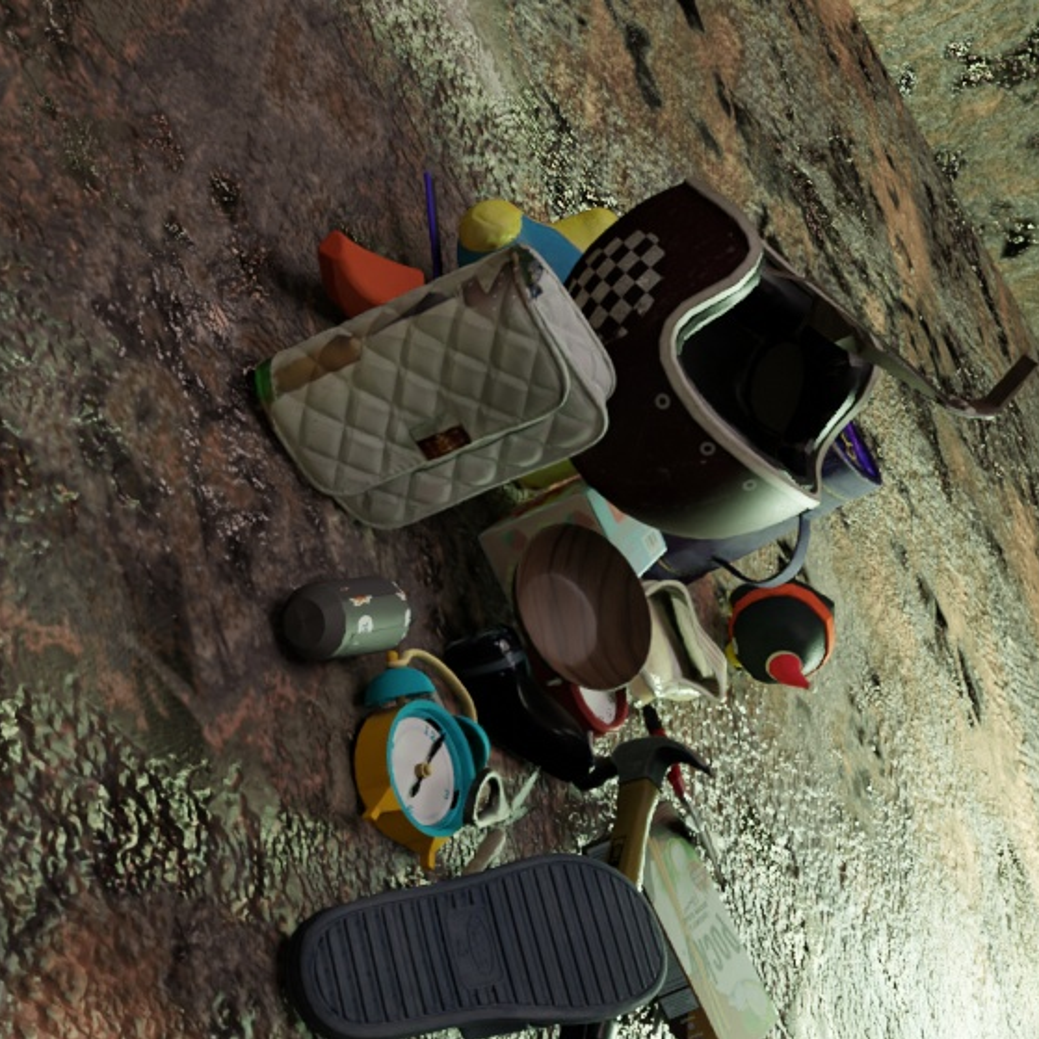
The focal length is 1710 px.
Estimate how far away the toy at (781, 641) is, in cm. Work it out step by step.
Edges: (727, 630), (836, 630)
Real size ≈ 9.8 cm
Size in pixels = 836 − 727 = 109 px
Depth = focal length × real size / size in pixels = 1710 × 9.8 / 109 = 153.7 cm
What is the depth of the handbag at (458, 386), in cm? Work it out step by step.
Edges: (290, 461), (592, 329)
Real size ≈ 20.1 cm
Size in pixels = √((592 − 290)² + (461 − 329)²) = 330 px
Depth = focal length × real size / size in pixels = 1710 × 20.1 / 330 = 104.2 cm
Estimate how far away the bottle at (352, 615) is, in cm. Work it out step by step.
Edges: (276, 630), (411, 607)
Real size ≈ 8.2 cm
Size in pixels = √((411 − 276)² + (630 − 607)²) = 137 px
Depth = focal length × real size / size in pixels = 1710 × 8.2 / 137 = 102.4 cm
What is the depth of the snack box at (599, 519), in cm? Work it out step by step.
Edges: (484, 553), (659, 531)
Real size ≈ 12.9 cm
Size in pixels = √((659 − 484)² + (553 − 531)²) = 176 px
Depth = focal length × real size / size in pixels = 1710 × 12.9 / 176 = 125.3 cm
